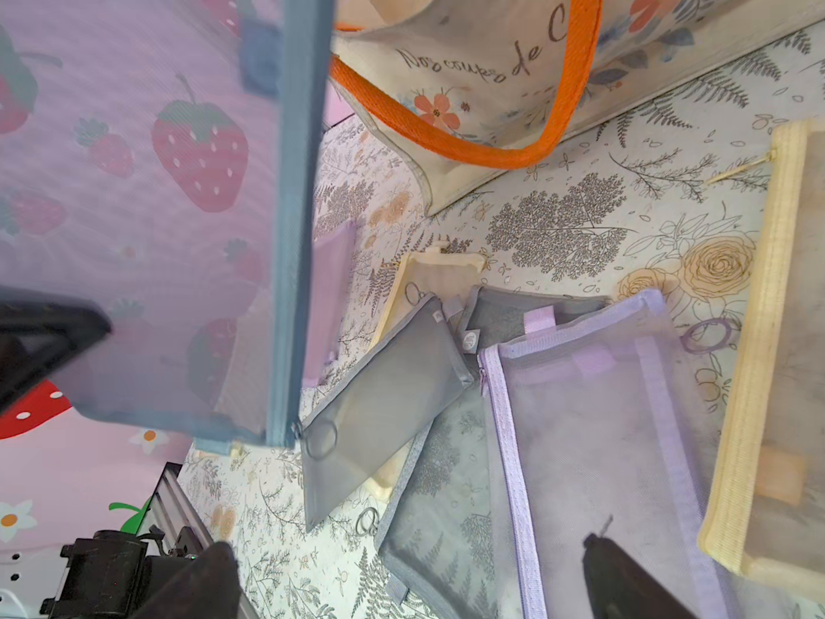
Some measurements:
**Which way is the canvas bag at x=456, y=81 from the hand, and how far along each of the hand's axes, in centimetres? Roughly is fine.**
You'd move 3 cm right, 12 cm up and 26 cm forward.

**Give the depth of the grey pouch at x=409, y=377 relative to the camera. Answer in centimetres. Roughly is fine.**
The camera is 38 cm from the grey pouch at x=409, y=377.

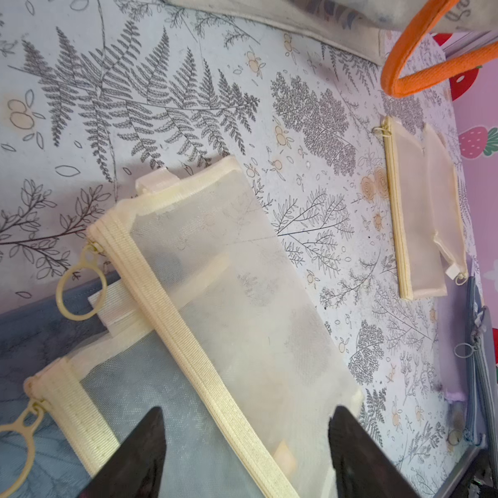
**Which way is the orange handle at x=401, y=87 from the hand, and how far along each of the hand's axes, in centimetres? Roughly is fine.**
You'd move 13 cm right, 10 cm up and 22 cm forward.

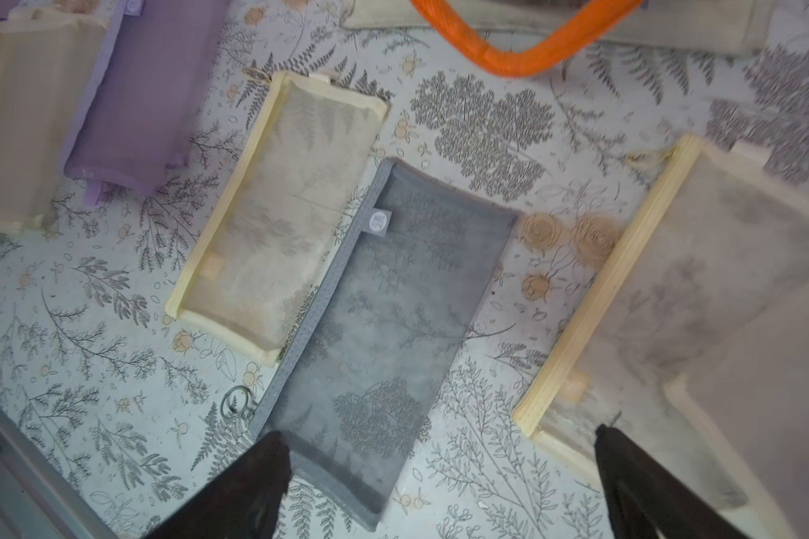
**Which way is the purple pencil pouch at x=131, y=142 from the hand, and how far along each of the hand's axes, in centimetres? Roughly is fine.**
You'd move 30 cm left, 6 cm up and 25 cm forward.

